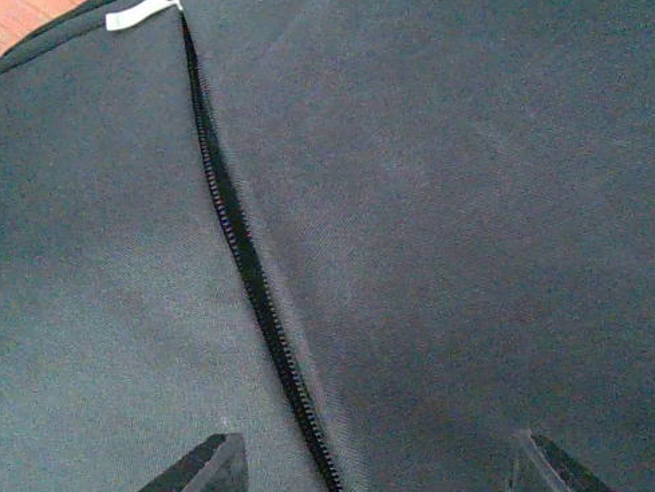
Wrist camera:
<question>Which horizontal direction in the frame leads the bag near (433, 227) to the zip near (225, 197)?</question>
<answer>Left</answer>
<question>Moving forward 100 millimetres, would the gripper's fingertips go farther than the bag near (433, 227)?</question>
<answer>Yep</answer>
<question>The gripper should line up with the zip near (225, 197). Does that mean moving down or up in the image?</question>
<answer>Up</answer>
